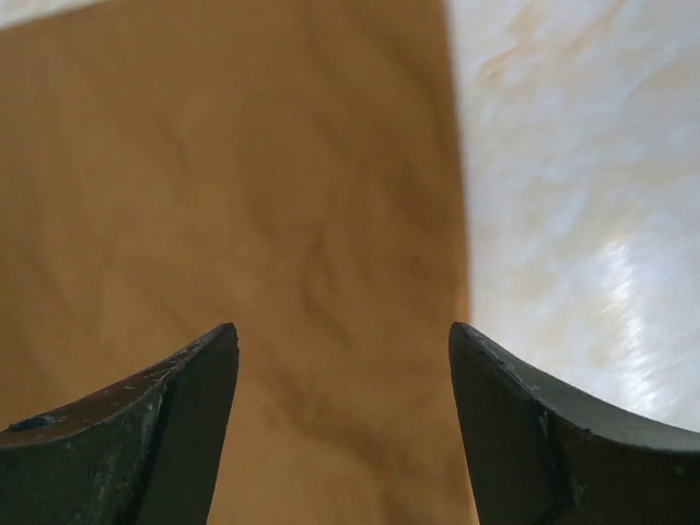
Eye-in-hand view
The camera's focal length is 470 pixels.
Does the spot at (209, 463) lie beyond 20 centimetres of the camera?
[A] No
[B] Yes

[A]

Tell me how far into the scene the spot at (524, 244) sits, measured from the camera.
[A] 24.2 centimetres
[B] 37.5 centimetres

[A]

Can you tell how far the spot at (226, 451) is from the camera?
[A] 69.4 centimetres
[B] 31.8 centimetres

[B]

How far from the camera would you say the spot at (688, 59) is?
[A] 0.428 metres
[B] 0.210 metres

[B]

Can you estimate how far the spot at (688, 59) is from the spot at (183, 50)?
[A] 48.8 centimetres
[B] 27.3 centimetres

[B]

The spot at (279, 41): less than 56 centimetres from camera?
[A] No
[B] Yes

[B]

